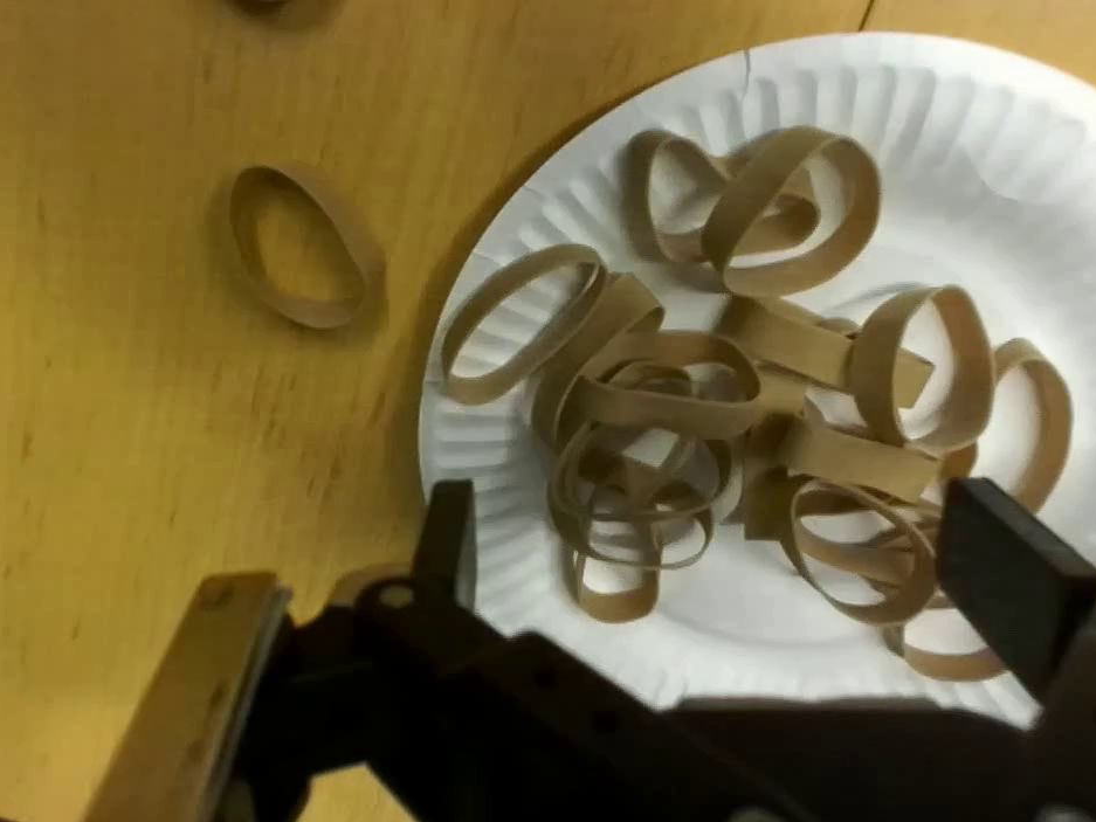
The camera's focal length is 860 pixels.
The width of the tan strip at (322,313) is 4.8 centimeters.
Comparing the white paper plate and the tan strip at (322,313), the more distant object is the tan strip.
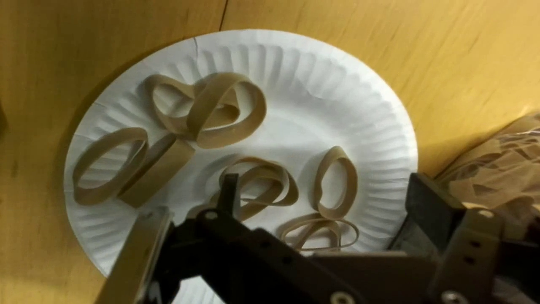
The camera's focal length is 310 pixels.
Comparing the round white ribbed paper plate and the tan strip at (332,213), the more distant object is the tan strip.
